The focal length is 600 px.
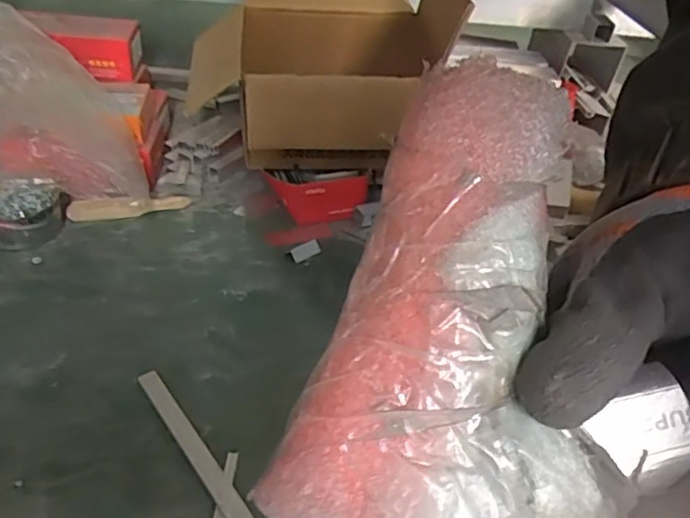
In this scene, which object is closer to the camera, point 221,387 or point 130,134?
point 221,387

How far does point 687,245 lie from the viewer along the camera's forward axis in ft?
0.570

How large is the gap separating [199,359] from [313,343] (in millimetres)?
207

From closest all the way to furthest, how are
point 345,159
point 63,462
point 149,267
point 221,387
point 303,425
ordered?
point 303,425 < point 63,462 < point 221,387 < point 149,267 < point 345,159

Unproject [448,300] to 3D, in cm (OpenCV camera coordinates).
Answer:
(2.7, 1.1, 15.8)

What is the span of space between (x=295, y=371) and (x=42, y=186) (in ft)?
2.368

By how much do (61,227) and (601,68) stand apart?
1496 millimetres

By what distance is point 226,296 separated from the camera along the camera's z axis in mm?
1188

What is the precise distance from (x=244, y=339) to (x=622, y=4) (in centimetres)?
143.7

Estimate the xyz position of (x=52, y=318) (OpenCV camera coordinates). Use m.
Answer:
(-0.536, 0.109, 1.084)

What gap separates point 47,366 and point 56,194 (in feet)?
1.513

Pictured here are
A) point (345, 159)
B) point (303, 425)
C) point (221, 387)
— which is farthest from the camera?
point (345, 159)

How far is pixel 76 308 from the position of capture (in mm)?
1112

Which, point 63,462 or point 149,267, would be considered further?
point 149,267

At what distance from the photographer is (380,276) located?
167 millimetres

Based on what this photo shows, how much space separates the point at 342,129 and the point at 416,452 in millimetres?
1158

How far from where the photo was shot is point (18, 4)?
1.680 meters

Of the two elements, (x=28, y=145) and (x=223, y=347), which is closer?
(x=223, y=347)

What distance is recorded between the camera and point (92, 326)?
1063 mm

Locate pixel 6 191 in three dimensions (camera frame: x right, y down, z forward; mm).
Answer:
(-728, -145, 1270)

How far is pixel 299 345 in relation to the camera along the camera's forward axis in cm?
109.9

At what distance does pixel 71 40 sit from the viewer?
1572 millimetres

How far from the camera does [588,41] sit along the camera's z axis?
67.20 inches
